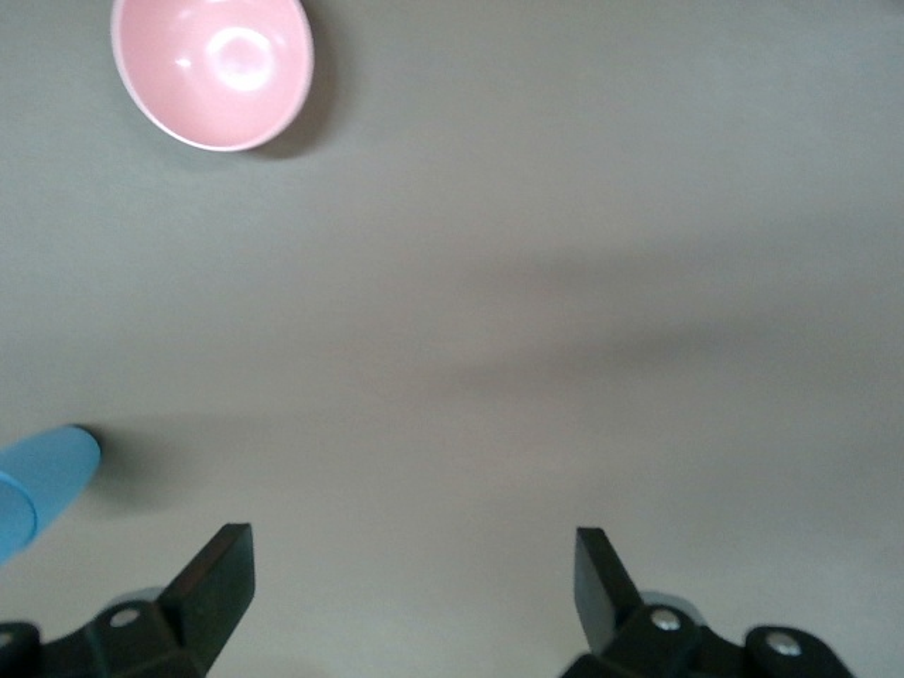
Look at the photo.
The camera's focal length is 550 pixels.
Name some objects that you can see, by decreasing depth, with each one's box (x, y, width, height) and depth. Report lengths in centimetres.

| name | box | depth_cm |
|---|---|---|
| blue cup | [0, 427, 100, 137] | 43.9 |
| pink bowl | [112, 0, 202, 151] | 42.9 |

